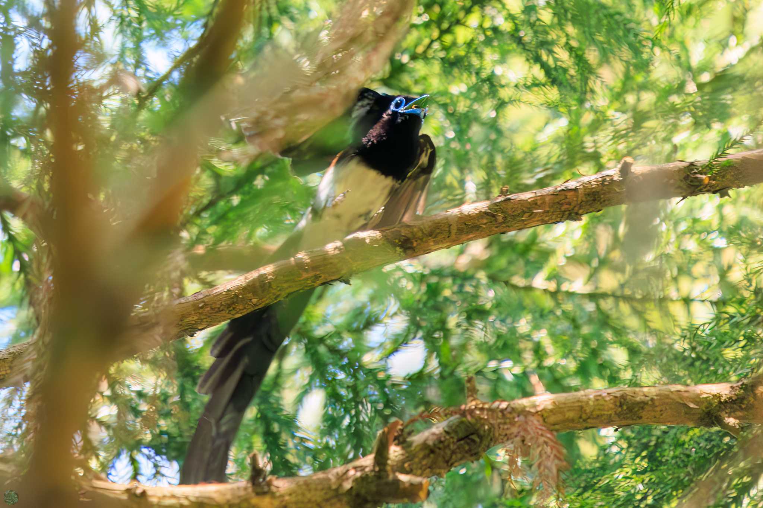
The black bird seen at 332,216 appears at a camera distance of 0.435 meters.
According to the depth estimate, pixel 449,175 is 0.432 meters from the camera.
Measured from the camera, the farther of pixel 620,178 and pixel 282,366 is pixel 282,366.
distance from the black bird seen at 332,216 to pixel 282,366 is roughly 0.085 meters
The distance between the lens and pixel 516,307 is 0.393 meters.
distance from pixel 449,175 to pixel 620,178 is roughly 0.125 meters
